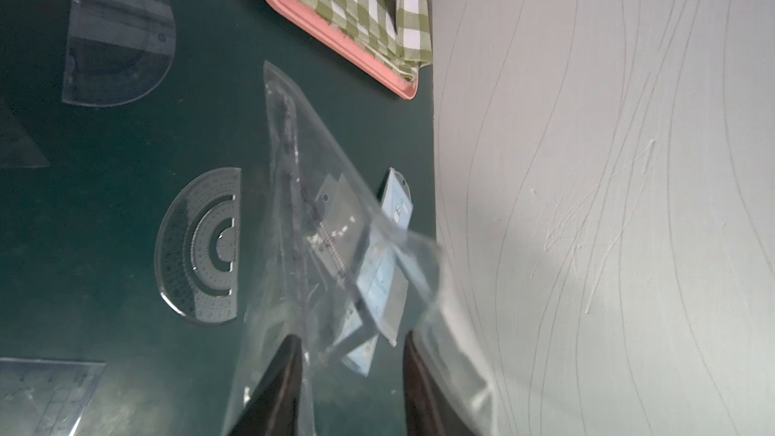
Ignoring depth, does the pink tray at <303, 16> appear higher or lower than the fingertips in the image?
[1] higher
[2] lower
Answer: 1
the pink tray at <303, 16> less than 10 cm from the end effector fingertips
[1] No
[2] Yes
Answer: 1
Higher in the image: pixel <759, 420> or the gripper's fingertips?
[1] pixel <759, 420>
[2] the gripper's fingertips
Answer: 2
